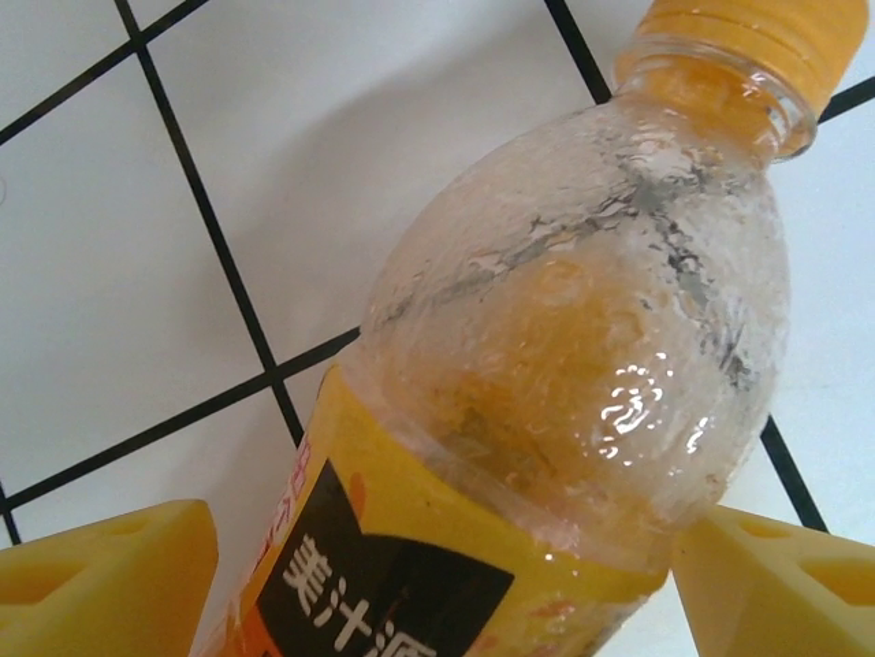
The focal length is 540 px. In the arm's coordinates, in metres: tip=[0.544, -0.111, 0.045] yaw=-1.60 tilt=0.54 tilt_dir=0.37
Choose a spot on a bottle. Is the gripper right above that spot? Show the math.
Bottle: pixel (533, 534)
Spot straight below the gripper: (443, 528)
Offset right in the picture ≈ 0.017 m
Offset up in the picture ≈ 0.009 m
Picture right, in the arm's axes = (cos(yaw), sin(yaw)) = (cos(-1.60), sin(-1.60)) = (-0.029, -1.000)
Picture up, in the arm's axes = (-sin(yaw), cos(yaw)) = (1.000, -0.029)
Move = offset right × picture right + offset up × picture up = 0.017 × (-0.029, -1.000) + 0.009 × (1.000, -0.029) = (0.009, -0.017) m
New position = tip + move = (0.544, -0.111) + (0.009, -0.017) = (0.553, -0.128) m
Distance to move = √(0.009² + (-0.017)²) = 0.019 m
Lined up (within 0.02 m)? 0.019 < 0.02, so yes
